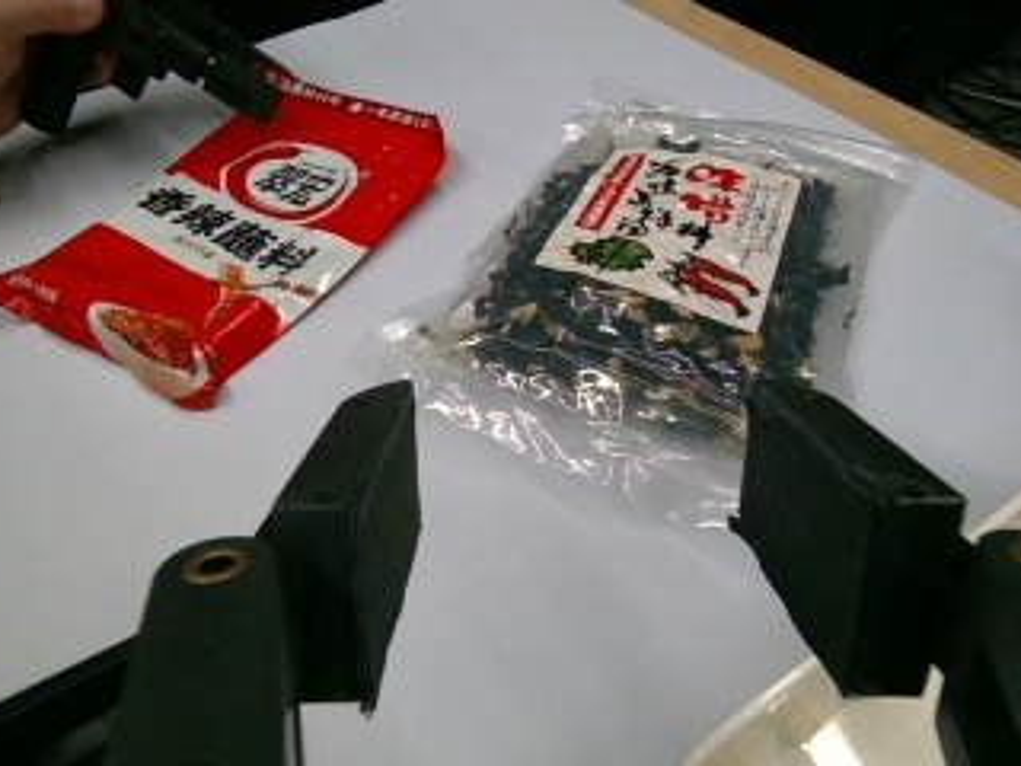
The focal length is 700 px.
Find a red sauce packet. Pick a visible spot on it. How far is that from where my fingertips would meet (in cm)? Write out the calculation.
Where the fingertips would meet: pixel (577, 423), depth ≈ 11.2 cm
Red sauce packet: pixel (173, 288), depth ≈ 33.1 cm
Forward = object depth - fingertip depth = 33.1 - 11.2 = 21.9 cm
Right of the fingertips ≈ -17.6 cm
Down from the fingertips ≈ -5.2 cm
Distance = sqrt(forward^2 + right^2 + down^2) = sqrt(21.9^2 + (-17.6)^2 + (-5.2)^2) = 28.6 cm
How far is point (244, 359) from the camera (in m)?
0.32
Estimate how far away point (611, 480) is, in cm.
26.7
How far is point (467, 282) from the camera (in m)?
0.33
